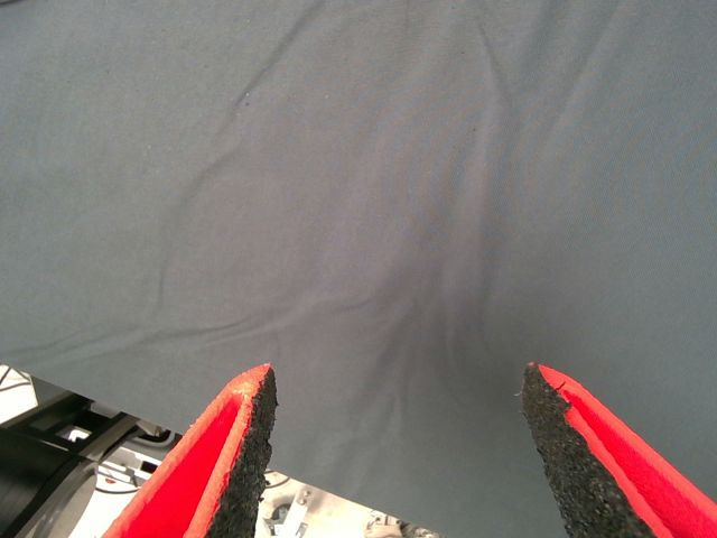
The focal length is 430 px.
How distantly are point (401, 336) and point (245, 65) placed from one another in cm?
17.9

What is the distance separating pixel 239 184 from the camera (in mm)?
247

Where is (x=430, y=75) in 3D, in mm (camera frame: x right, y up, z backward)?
(37, 109, -232)

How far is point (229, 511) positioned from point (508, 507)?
301mm

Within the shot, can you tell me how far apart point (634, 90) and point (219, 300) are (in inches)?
10.59

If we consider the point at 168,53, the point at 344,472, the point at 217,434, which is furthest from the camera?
the point at 344,472

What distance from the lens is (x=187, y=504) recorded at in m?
0.064

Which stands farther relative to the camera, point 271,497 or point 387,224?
point 271,497

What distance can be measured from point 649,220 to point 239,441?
0.274 metres

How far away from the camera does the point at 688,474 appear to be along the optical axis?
30.0 centimetres

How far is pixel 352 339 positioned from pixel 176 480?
20.9cm

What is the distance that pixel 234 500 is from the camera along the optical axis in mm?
68

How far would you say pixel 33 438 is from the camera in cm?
52.8

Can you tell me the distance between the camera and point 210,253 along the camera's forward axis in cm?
25.8

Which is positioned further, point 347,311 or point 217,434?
point 347,311

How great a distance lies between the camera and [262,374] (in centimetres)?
9.0

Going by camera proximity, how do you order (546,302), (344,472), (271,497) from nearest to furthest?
1. (546,302)
2. (344,472)
3. (271,497)

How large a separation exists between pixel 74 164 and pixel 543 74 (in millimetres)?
268

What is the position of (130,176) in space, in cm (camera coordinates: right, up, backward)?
(-13.2, 5.8, -24.5)

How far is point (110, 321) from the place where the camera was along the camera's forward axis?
268 millimetres

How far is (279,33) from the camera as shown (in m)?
0.224

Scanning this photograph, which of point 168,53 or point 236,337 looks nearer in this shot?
point 168,53

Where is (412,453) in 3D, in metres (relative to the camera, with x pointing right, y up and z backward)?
(0.035, -0.121, -0.295)
